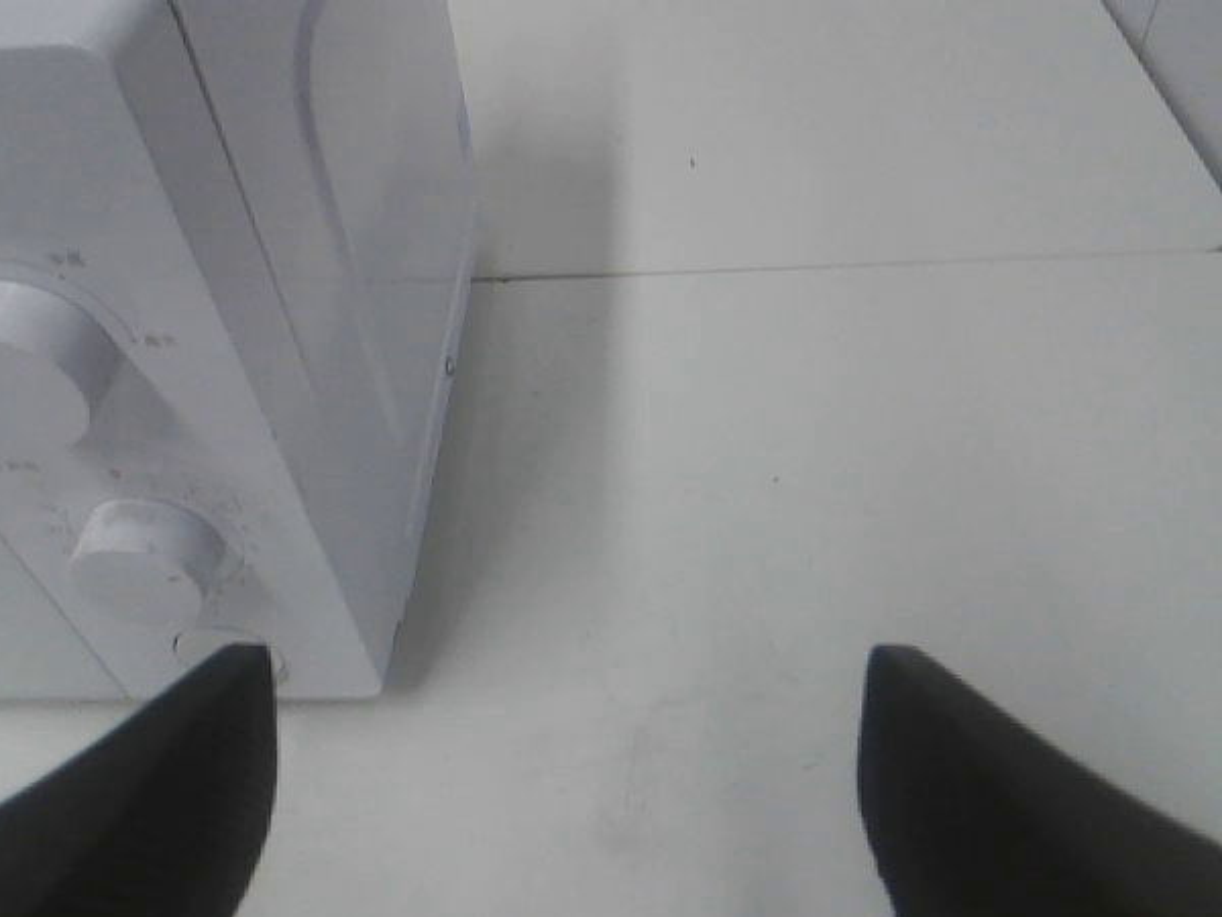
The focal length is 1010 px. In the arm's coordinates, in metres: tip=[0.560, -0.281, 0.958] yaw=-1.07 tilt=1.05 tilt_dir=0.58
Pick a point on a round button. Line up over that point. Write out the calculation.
Round button: at (147, 559)
Where the gripper would land: below the picture
Offset right in the picture ≈ -0.127 m
Offset up in the picture ≈ 0.100 m
Picture right, in the arm's axes = (cos(yaw), sin(yaw)) = (cos(-1.07), sin(-1.07)) = (0.480, -0.877)
Picture up, in the arm's axes = (-sin(yaw), cos(yaw)) = (0.877, 0.480)
Move = offset right × picture right + offset up × picture up = -0.127 × (0.480, -0.877) + 0.100 × (0.877, 0.480) = (0.027, 0.159) m
Goal = tip + move = (0.560, -0.281) + (0.027, 0.159) = (0.587, -0.122) m
Distance to move = √(0.027² + 0.159²) = 0.161 m
Lined up to begin with (within 0.02 m)? 0.161 ≥ 0.02, so no
